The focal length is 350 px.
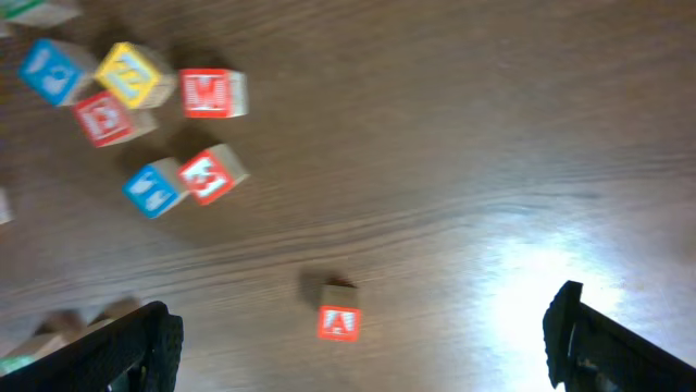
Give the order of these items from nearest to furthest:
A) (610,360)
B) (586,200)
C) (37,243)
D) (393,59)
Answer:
(610,360) → (393,59) → (586,200) → (37,243)

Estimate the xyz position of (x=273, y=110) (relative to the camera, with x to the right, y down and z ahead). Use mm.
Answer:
(-53, -62, 260)

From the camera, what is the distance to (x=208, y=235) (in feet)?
0.951

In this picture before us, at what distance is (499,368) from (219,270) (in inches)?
10.40

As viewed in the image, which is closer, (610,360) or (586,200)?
(610,360)

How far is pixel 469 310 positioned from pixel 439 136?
152 millimetres

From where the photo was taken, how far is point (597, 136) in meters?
0.257

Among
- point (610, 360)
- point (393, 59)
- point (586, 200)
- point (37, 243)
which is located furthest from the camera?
point (37, 243)

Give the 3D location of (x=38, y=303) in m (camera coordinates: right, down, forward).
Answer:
(-0.275, 0.097, 0.314)

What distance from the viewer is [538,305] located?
29.7 centimetres

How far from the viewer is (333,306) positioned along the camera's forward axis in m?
0.271

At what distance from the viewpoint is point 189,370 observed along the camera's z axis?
0.329 meters

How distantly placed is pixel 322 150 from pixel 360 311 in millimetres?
143

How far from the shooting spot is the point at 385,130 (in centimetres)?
26.1

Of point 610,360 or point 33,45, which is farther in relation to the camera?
point 33,45

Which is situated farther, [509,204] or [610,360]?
[509,204]

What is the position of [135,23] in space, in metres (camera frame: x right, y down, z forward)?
(-0.148, -0.121, 0.247)

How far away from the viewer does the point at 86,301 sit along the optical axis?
311 mm

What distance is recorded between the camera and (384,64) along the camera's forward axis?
249mm

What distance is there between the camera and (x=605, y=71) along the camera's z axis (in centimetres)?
24.5

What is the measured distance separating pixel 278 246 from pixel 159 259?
10.4 centimetres

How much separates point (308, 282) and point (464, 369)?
165 mm

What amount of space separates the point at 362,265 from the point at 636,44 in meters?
0.251
